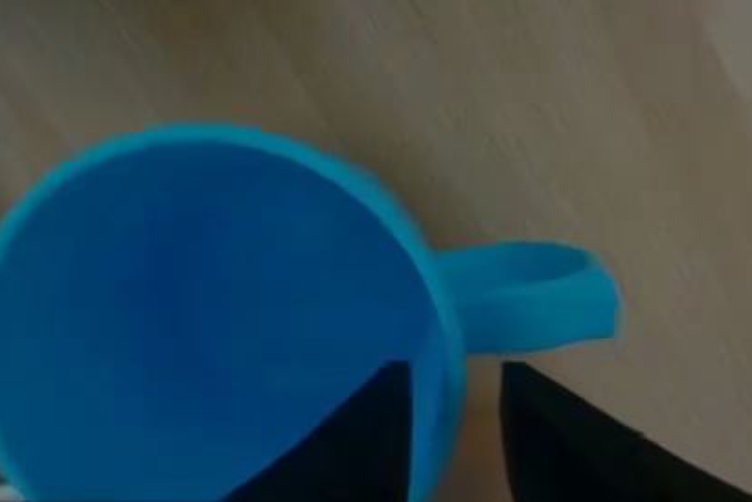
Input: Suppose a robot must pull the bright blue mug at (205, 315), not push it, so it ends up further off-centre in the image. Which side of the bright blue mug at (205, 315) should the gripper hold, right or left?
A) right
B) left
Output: B) left
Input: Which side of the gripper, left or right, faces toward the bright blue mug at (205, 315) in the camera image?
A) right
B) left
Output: B) left
